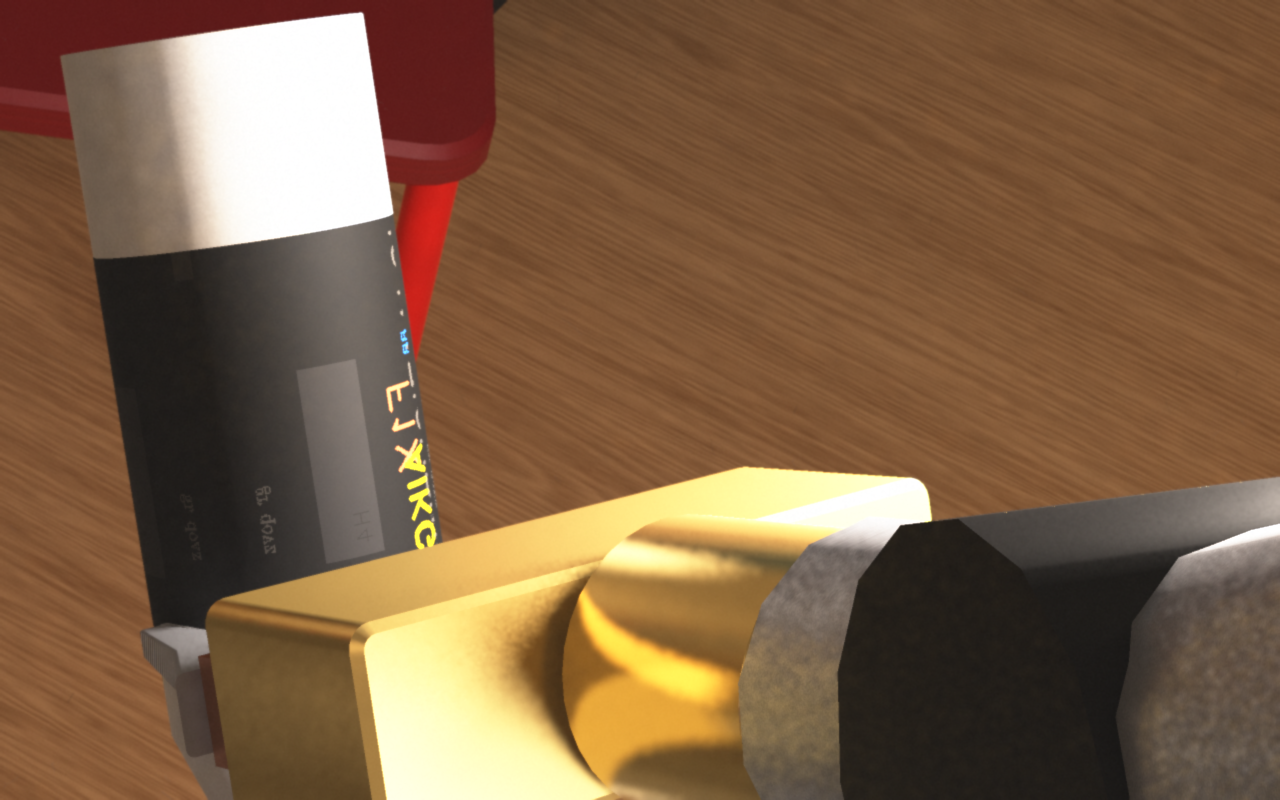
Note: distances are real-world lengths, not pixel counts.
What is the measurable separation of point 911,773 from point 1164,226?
210.9cm

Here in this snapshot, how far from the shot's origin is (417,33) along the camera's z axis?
1.683 m

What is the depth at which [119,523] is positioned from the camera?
1.993 m

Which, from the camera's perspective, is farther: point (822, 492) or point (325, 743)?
point (822, 492)

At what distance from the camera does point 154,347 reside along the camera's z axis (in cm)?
57.9

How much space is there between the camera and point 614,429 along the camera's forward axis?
215.8cm

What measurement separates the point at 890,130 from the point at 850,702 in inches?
81.96

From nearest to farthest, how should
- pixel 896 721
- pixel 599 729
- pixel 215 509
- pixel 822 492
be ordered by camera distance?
pixel 896 721, pixel 599 729, pixel 822 492, pixel 215 509

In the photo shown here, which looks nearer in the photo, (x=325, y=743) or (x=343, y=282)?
(x=325, y=743)

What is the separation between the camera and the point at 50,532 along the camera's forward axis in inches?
77.75

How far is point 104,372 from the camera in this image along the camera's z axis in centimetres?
208.7

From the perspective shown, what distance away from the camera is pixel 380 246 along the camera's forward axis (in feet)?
1.936

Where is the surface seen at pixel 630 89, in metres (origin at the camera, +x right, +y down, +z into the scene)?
(-0.008, -0.251, 2.436)

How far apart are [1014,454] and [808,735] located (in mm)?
1818

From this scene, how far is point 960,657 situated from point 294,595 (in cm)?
15.5

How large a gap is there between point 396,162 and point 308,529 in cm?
105.2

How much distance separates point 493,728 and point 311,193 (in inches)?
5.37

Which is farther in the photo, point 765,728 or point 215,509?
point 215,509

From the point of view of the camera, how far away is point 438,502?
2070 millimetres

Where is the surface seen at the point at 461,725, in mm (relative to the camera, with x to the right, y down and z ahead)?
(-28, 52, 480)

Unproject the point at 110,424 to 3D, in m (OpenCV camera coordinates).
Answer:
(-0.361, 0.017, 2.054)

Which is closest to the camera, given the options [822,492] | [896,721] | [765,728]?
[896,721]

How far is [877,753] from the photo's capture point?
41.0 cm
